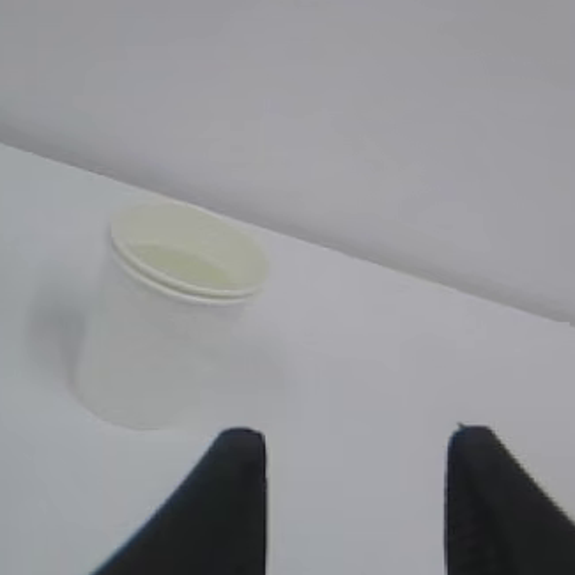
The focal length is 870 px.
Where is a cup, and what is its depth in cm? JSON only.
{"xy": [184, 271], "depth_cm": 39.4}
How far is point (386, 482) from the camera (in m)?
0.446
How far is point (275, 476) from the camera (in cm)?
41.2
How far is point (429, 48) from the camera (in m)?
0.606
